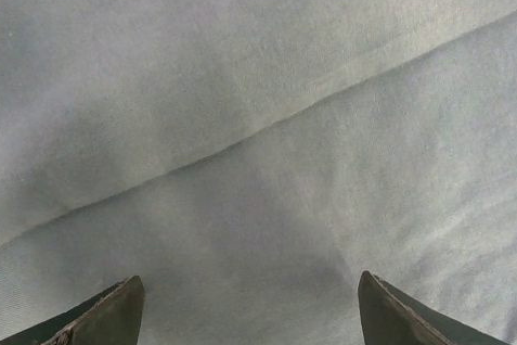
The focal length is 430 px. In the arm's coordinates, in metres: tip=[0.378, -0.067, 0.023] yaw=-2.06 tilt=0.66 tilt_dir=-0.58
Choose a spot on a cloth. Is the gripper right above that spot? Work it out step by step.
Cloth: at (243, 140)
Going straight down, the gripper lands at: (246, 275)
Offset right in the picture ≈ -0.001 m
Offset up in the picture ≈ 0.051 m
Picture right, in the arm's axes = (cos(yaw), sin(yaw)) = (cos(-2.06), sin(-2.06)) = (-0.470, -0.883)
Picture up, in the arm's axes = (-sin(yaw), cos(yaw)) = (0.883, -0.470)
Move = offset right × picture right + offset up × picture up = -0.001 × (-0.470, -0.883) + 0.051 × (0.883, -0.470) = (0.046, -0.023) m
New position = tip + move = (0.378, -0.067) + (0.046, -0.023) = (0.424, -0.090) m
Distance to move = √(0.046² + (-0.023)²) = 0.051 m
Lined up (within 0.02 m)? 0.051 ≥ 0.02, so no
